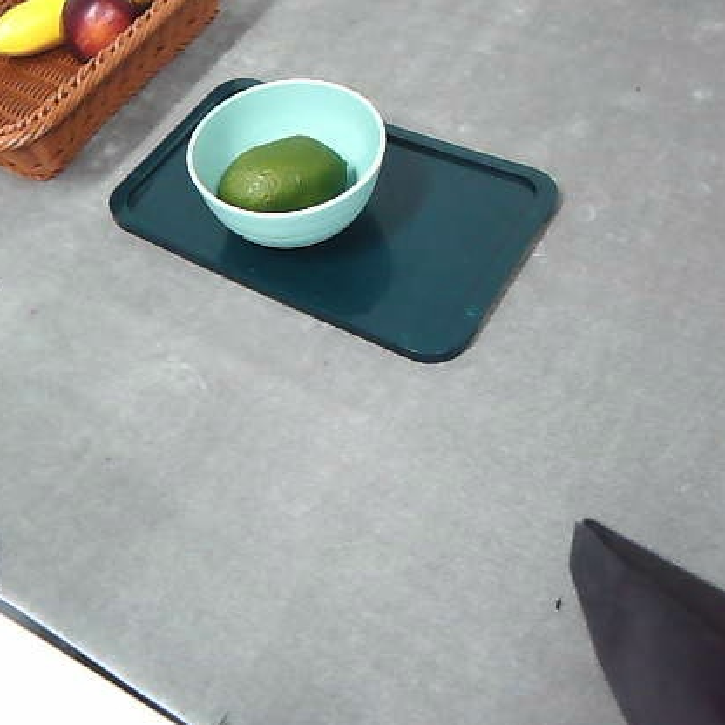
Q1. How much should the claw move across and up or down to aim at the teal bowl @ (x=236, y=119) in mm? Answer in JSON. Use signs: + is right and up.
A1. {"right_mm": -30, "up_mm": 33}

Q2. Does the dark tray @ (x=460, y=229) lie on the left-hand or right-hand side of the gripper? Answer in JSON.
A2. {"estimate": "right"}

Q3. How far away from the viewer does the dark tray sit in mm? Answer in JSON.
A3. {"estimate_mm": 493}

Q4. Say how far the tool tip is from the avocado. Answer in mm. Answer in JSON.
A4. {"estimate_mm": 372}

